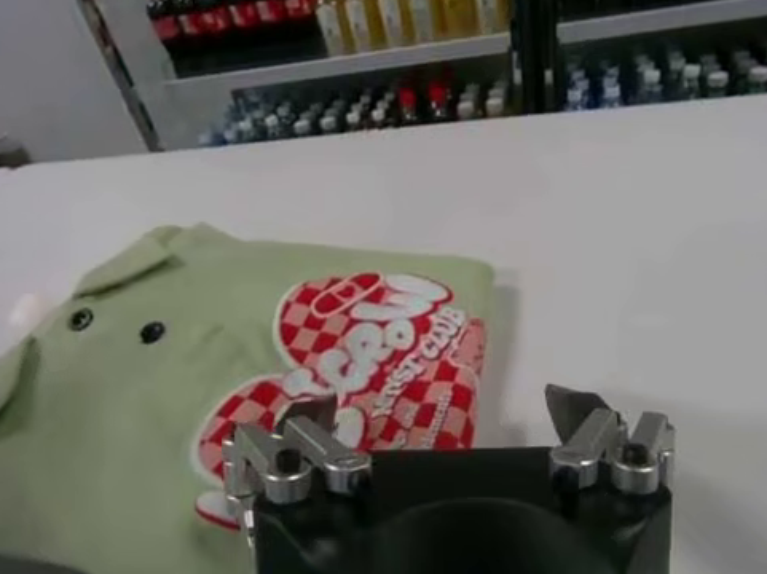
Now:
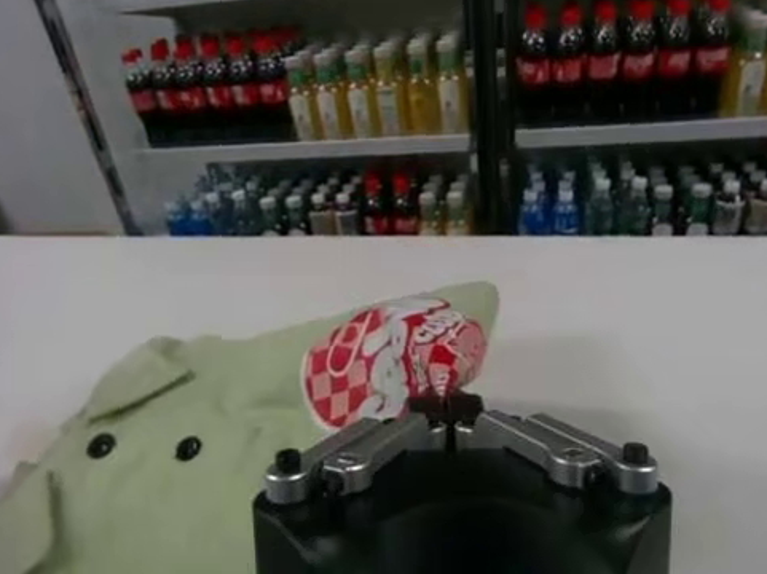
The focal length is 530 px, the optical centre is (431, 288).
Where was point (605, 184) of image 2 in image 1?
[654, 75]
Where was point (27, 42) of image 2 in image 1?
out of view
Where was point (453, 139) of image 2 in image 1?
[491, 40]
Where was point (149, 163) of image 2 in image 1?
[177, 95]
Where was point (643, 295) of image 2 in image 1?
[745, 150]
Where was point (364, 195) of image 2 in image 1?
[399, 110]
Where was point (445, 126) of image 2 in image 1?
[482, 26]
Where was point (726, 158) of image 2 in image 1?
out of view
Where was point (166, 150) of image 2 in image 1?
[193, 79]
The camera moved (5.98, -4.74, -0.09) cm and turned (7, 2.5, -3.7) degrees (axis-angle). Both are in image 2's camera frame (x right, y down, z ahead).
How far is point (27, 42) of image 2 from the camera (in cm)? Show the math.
In image 1: out of view, so can't triangulate
Depth ~ 197.0 cm
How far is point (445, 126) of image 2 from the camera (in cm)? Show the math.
In image 1: (482, 26)
Lens distortion: small
Corrected for the turn = (482, 26) rotated by (-7, -2.5, 3.7) degrees = (471, 106)
Parallax in x = 471 - 445 = 26 px
Pixels from centre = 471 - 431 = 40 px
Depth = (focal length * move right - pixels from centre * move ahead) / parallax = (530 * 5.98 - 40 * (-0.09)) / 26 = (3169.4 - (-3.6)) / 26 = 3173 / 26 = 122.0 cm
